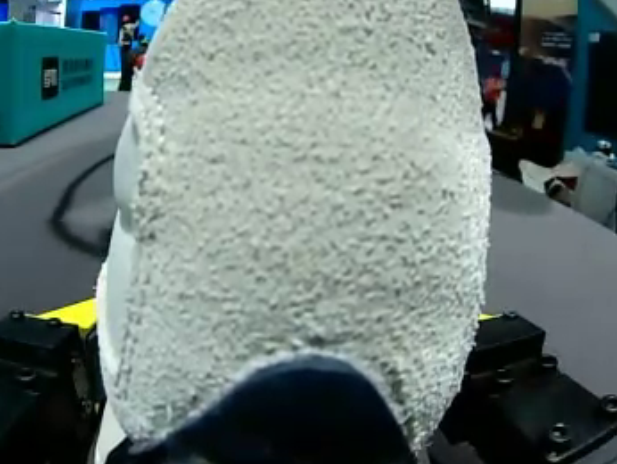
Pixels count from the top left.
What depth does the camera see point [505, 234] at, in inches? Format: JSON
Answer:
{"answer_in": 10.9}
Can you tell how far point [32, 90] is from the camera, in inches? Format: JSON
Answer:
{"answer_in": 13.2}
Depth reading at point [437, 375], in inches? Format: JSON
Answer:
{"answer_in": 2.3}
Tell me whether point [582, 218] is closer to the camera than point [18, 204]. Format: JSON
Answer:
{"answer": false}
